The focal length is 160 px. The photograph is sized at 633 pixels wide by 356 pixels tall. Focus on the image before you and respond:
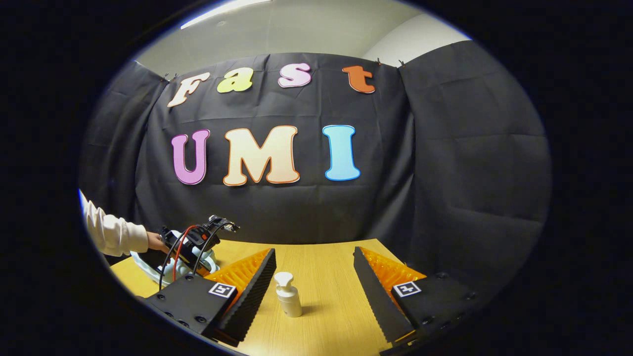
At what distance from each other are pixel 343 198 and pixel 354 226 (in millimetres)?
183

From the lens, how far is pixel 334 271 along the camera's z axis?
0.50m

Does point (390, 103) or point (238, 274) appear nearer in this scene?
point (238, 274)

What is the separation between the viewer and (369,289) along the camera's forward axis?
89mm

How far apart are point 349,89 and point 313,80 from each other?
237 millimetres

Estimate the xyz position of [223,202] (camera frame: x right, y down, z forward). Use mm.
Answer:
(-462, 112, 688)

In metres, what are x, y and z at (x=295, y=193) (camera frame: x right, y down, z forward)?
(-0.100, 0.056, 0.730)

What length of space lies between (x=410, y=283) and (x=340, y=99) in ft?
3.20

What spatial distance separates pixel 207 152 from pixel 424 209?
122.5 cm

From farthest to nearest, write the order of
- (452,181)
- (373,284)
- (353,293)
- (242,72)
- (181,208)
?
(242,72) > (181,208) > (452,181) > (353,293) > (373,284)

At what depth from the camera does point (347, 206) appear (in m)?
0.76

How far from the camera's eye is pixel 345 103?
80.9 centimetres

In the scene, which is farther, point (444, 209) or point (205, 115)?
point (205, 115)

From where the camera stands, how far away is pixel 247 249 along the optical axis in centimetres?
65.2

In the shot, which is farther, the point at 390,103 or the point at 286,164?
the point at 390,103

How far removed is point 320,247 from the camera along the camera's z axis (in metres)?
0.70

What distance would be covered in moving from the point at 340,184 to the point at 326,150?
7.85 inches

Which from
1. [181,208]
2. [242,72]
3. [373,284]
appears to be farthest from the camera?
[242,72]

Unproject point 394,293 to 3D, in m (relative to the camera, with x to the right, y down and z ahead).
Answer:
(0.044, 0.072, 0.061)

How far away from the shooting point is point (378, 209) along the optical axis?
790mm

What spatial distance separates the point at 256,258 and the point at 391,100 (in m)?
1.12

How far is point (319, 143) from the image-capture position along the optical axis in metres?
0.77

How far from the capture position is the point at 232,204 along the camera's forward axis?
69.3 centimetres
